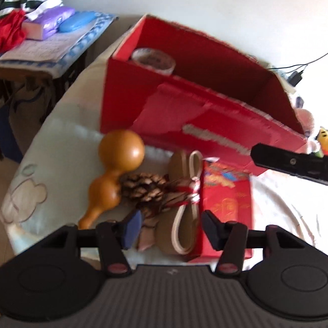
In terms of distance to the camera, between the point at <316, 192> and the point at <154, 215> the larger belongs to the point at <316, 192>.
Of the pair the red box seen at <193, 111> and the point at <256, 179>, the one farther out is the point at <256, 179>.
The estimated depth of the point at <92, 103> from the camera is 11.3 inches.
